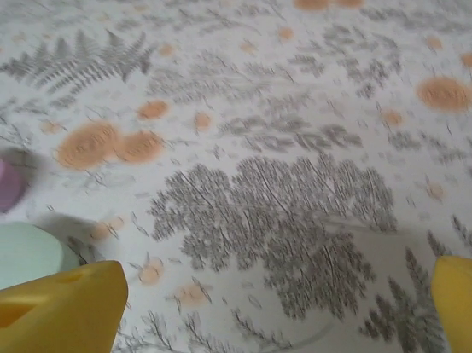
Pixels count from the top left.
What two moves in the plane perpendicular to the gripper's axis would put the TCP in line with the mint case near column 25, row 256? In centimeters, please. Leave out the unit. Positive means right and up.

-13, -5

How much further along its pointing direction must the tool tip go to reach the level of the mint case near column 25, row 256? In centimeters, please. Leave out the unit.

7

